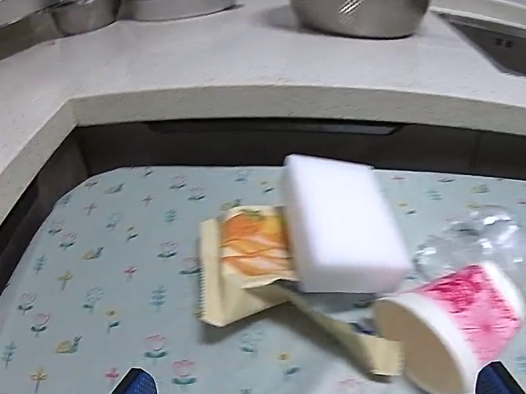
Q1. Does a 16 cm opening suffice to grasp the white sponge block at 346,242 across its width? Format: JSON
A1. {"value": true}

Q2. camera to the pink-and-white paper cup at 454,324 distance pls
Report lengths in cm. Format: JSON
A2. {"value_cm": 22.2}

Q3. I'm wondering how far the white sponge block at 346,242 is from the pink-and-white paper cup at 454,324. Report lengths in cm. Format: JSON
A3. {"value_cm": 8.1}

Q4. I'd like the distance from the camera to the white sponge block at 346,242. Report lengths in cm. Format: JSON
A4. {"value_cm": 25.2}

